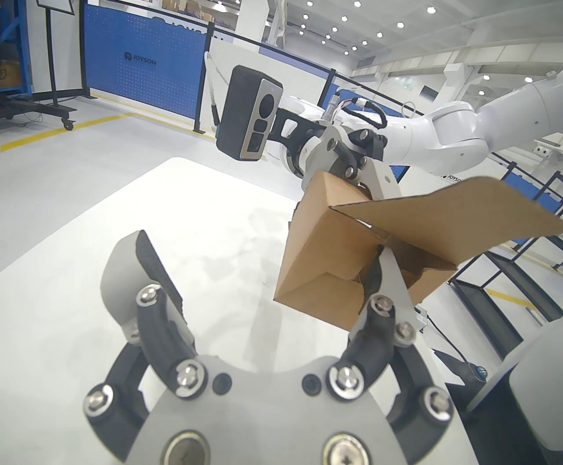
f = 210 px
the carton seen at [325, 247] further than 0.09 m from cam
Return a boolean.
true
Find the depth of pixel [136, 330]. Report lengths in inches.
3.0 in
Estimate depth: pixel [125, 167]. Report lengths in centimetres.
157.7 cm
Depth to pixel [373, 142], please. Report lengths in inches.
6.4 in
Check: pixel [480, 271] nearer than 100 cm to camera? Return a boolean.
false
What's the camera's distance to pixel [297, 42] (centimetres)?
503.5 cm
